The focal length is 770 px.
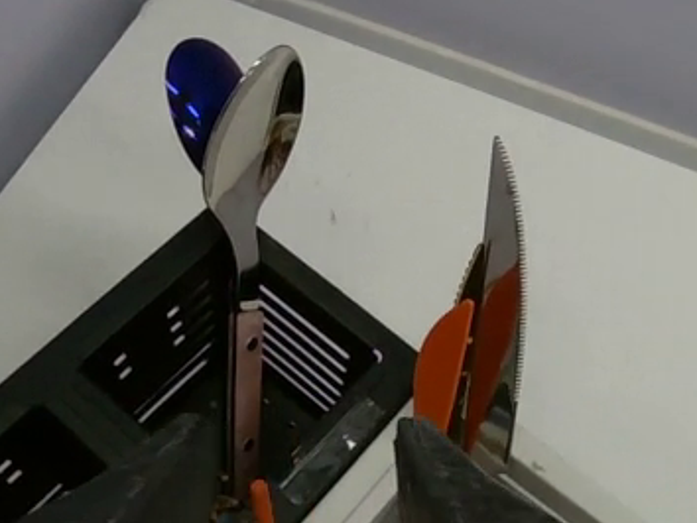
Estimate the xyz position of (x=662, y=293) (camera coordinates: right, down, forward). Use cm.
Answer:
(18.4, 1.9, 45.5)

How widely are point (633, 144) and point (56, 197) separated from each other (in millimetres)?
370

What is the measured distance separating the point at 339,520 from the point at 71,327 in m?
0.115

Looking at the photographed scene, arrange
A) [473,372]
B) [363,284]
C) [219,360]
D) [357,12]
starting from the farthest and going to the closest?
[357,12]
[363,284]
[219,360]
[473,372]

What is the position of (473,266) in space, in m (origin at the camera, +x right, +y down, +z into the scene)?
(0.038, 0.002, 0.239)

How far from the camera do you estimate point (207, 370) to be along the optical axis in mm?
365

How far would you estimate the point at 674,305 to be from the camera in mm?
451

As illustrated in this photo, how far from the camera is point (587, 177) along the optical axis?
1.632ft

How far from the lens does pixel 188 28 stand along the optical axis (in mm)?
534

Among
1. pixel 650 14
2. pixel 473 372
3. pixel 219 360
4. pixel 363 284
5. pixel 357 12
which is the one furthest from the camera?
pixel 357 12

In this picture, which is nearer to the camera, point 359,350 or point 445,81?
point 359,350

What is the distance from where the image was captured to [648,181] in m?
0.500

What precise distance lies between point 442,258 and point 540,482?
0.213 m

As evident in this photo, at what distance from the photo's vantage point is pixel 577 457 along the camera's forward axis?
0.394 meters

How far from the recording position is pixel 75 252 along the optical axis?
1.416 ft

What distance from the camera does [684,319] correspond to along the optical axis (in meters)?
0.447

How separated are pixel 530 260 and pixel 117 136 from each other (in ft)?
0.856

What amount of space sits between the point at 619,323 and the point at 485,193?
0.112m

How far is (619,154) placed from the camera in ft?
1.674

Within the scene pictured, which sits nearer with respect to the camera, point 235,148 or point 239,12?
point 235,148

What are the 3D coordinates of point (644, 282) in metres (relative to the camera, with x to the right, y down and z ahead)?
(0.175, 0.013, 0.458)
